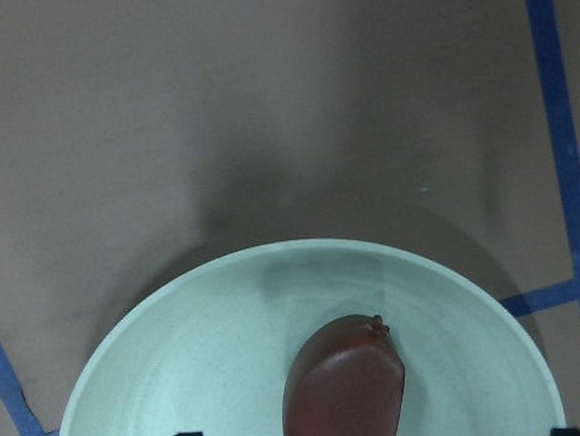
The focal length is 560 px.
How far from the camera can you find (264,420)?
23.5cm

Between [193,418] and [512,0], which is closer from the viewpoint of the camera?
[512,0]

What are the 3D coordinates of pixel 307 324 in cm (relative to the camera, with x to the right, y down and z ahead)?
(0.7, 4.3, 22.6)

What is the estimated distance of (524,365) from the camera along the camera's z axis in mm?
210

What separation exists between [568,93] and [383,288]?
0.10 m

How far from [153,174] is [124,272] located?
41 mm

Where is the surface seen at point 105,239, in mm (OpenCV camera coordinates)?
(-71, 8, 223)

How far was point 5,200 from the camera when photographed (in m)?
0.22

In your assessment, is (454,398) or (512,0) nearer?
(512,0)

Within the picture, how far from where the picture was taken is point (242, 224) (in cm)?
22.1

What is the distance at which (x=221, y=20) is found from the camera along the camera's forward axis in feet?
0.67

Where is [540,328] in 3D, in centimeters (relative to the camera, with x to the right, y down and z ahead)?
(10.6, 4.6, 22.9)

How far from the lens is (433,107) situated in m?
0.21

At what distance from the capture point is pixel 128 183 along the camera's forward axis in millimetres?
218

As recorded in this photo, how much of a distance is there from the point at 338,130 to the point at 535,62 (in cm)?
7.8

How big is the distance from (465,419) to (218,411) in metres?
0.10

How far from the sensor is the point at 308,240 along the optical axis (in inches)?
7.70

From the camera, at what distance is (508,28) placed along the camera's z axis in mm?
204

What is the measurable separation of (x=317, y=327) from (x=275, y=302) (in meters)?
0.02

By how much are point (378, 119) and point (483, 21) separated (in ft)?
0.17
